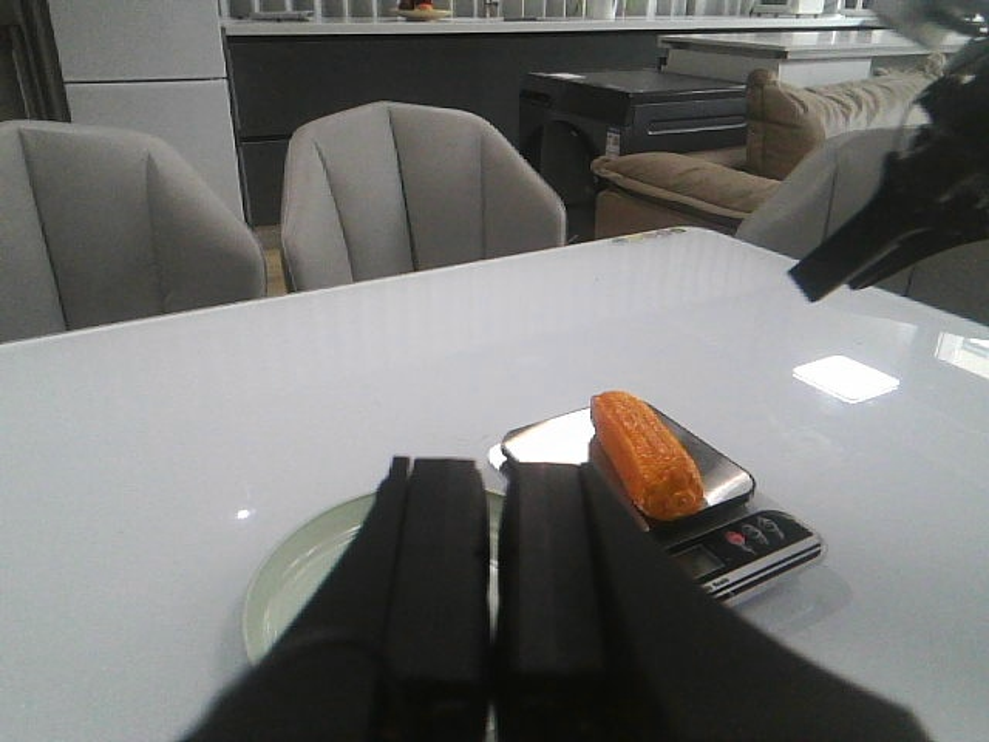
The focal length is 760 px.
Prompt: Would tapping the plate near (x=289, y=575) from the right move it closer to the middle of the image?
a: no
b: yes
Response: a: no

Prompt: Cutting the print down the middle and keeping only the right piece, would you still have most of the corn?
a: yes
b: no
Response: a: yes

